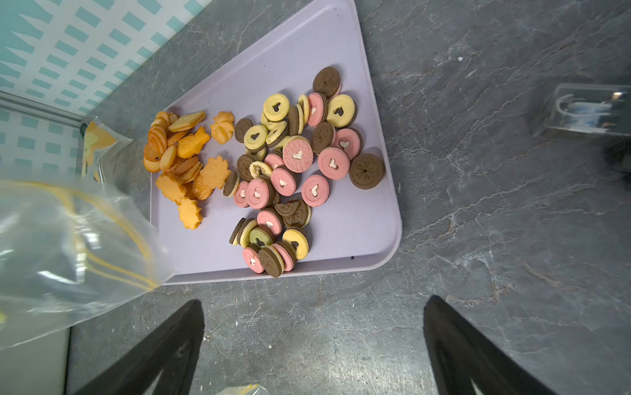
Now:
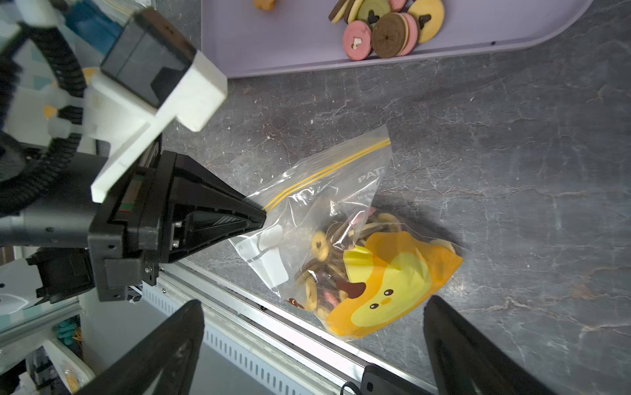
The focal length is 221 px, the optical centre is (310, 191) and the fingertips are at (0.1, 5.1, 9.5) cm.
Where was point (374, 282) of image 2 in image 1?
out of view
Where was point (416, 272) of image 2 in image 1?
out of view
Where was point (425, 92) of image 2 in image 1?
[317, 298]
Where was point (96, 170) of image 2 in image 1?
out of view
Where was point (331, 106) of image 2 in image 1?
[249, 308]
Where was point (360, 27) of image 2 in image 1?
[250, 253]
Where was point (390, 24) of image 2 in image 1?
[265, 256]
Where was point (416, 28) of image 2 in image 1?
[287, 255]
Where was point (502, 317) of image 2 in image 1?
out of view
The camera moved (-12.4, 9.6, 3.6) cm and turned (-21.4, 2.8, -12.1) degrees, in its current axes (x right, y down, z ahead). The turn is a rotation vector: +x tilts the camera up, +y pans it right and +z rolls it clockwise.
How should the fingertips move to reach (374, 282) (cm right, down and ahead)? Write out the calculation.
Match in image 1: out of view, so can't triangulate
Estimated depth ≈ 15.4 cm
Right of the camera ≈ 4.5 cm
Down from the camera ≈ 5.9 cm
Offset = (right, down, depth) − fingertips = (4.5, 5.9, 15.4) − (0.1, 5.1, 9.5) = (4.4, 0.8, 5.9) cm
Between the fingers? no
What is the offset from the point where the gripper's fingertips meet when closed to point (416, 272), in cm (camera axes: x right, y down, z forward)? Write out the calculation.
Match in image 1: out of view, so can't triangulate
Estimated depth ≈ 15.8 cm
Right of the camera ≈ 7.6 cm
Down from the camera ≈ 5.4 cm
Offset = (right, down, depth) − fingertips = (7.6, 5.4, 15.8) − (0.1, 5.1, 9.5) = (7.5, 0.3, 6.3) cm
Between the fingers? no
